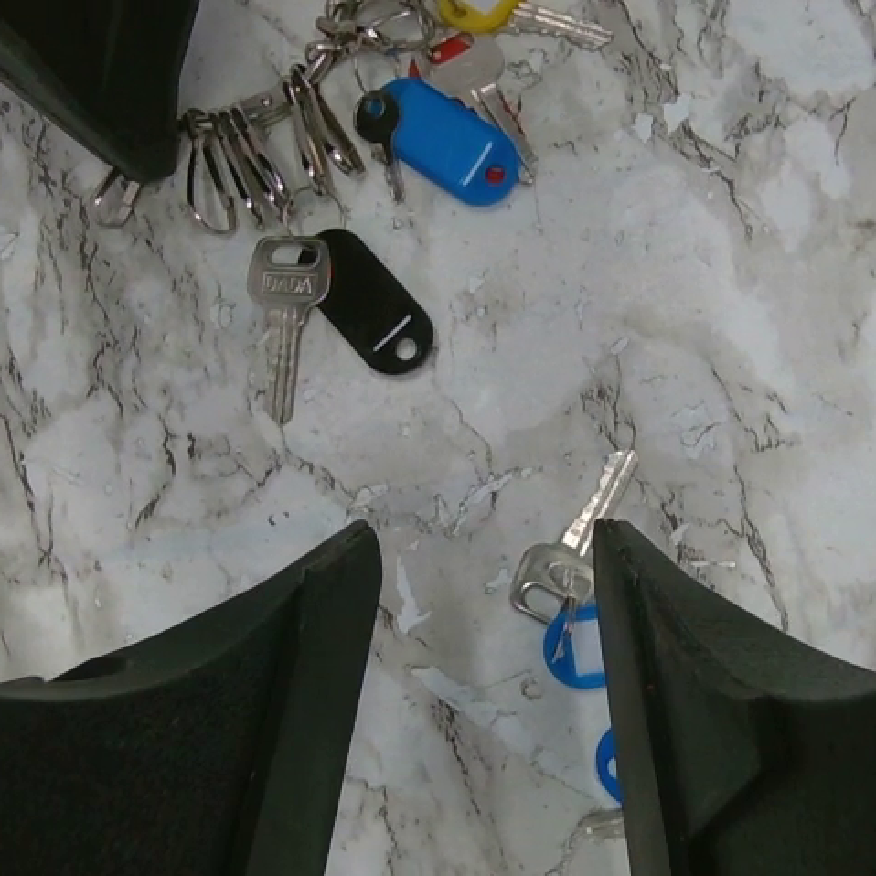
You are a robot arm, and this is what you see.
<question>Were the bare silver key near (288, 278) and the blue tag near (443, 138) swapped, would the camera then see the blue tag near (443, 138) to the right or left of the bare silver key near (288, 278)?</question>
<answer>left</answer>
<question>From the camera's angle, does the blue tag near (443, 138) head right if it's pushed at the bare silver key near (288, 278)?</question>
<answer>no</answer>
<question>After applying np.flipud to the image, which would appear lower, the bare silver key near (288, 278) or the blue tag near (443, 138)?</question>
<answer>the blue tag</answer>
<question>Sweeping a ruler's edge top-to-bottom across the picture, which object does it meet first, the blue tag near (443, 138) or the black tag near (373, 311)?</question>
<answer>the blue tag</answer>
